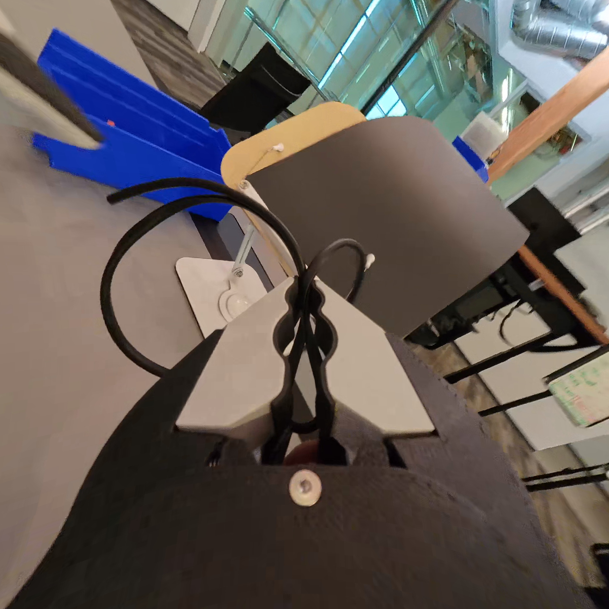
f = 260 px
Depth-wise, point column 593, row 252 or point column 120, row 61: which comes first?
point column 120, row 61

What's the depth to point column 223, row 379? [m] Leave out the unit.
0.076

distance from point column 425, row 372 to point column 238, row 108? [m] Leave out the unit.
1.422

What's the camera depth reading for point column 543, row 470? [m] Leave out the unit.
3.549

Camera-to-point column 363, row 123 range? [m] Leave out the unit.
0.399

